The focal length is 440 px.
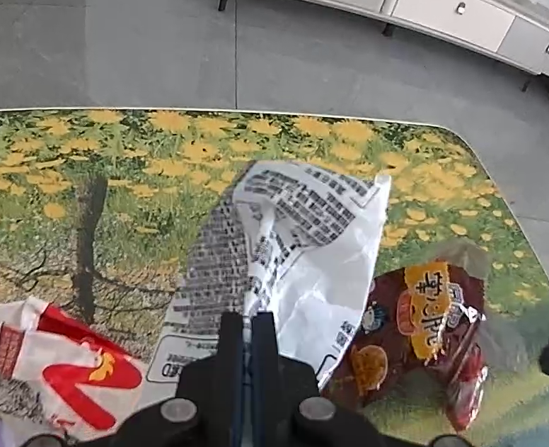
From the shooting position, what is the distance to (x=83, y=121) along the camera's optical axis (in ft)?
1.08

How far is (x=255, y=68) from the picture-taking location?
4.225ft

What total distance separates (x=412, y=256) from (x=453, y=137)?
199mm

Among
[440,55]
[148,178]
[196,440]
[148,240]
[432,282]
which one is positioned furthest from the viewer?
[440,55]

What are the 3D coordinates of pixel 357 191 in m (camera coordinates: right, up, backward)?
(0.028, 0.010, -0.142)

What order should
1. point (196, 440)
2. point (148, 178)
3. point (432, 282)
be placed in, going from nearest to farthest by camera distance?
1. point (196, 440)
2. point (432, 282)
3. point (148, 178)

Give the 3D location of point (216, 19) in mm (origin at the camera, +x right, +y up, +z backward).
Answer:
(-202, 735, -1439)

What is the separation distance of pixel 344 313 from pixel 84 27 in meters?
1.44

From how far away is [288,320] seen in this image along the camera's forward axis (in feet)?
0.43

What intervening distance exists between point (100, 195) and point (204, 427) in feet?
0.81

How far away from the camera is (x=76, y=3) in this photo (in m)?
1.32

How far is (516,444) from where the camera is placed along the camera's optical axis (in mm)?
240

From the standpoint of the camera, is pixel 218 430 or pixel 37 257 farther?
pixel 37 257

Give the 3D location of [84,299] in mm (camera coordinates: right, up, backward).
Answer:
(-112, -46, -238)

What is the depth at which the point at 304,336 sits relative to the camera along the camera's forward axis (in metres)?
0.13

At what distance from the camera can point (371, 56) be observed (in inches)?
61.38

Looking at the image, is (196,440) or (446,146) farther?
(446,146)

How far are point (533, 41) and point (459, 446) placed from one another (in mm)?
2124

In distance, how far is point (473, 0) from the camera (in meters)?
1.47

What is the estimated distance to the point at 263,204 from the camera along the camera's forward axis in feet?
0.47

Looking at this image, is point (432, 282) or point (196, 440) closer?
point (196, 440)

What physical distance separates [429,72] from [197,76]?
0.98m

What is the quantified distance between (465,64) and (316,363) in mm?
2046
